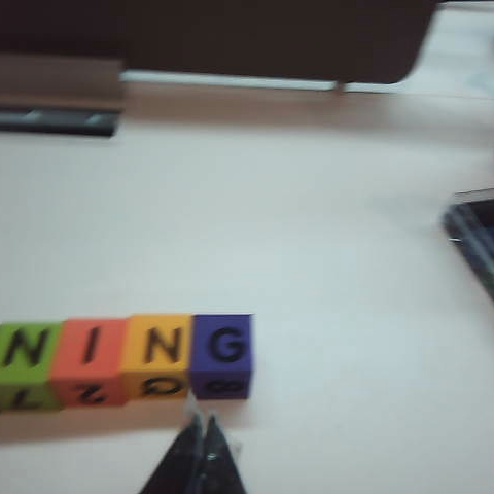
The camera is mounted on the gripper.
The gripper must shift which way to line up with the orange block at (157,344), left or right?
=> Left.
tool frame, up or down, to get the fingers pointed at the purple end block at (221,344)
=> Down.
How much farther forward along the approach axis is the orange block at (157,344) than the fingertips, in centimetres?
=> 21.0 centimetres.
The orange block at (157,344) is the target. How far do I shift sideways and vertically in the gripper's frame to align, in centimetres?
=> Left 6.5 centimetres, then down 17.8 centimetres.
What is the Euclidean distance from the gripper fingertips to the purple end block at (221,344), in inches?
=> 11.0 inches.
